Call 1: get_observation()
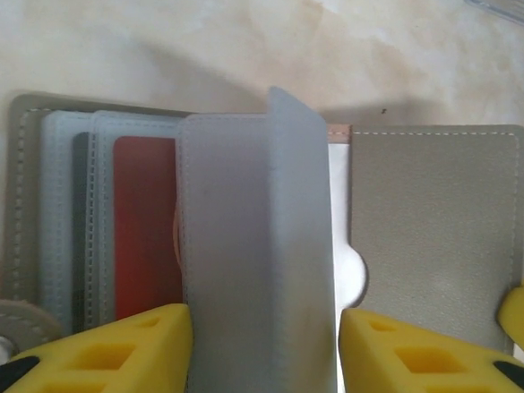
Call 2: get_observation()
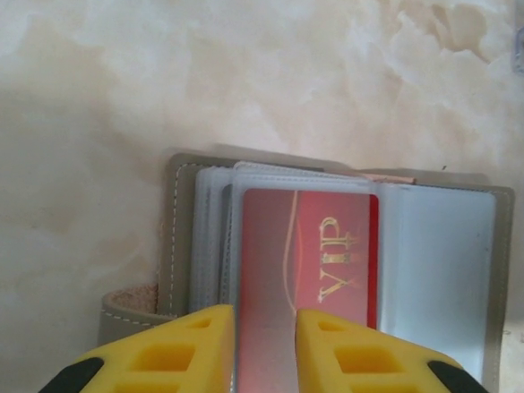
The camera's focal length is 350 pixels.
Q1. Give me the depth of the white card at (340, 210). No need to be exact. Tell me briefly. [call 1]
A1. Roughly 117 mm.

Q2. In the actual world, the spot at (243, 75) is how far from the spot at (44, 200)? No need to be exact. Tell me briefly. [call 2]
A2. Looks like 76 mm.

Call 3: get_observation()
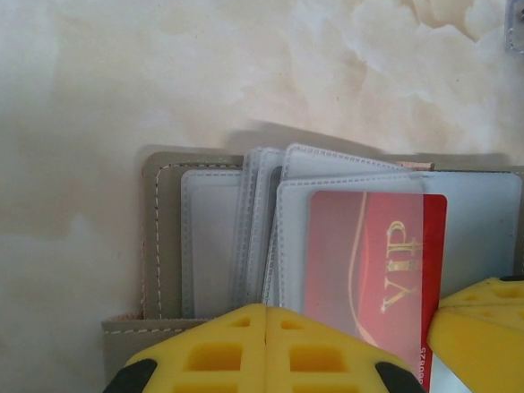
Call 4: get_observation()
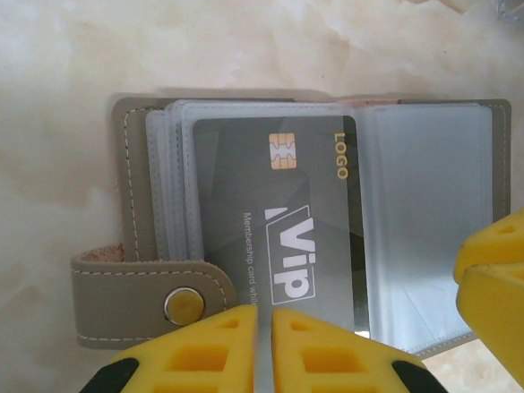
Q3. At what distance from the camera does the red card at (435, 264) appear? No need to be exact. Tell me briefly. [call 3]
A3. 118 mm, roughly.

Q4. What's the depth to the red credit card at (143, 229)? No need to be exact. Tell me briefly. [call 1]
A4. Somewhere near 100 mm.

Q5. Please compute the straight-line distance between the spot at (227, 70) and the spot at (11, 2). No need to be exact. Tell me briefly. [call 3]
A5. About 52 mm apart.

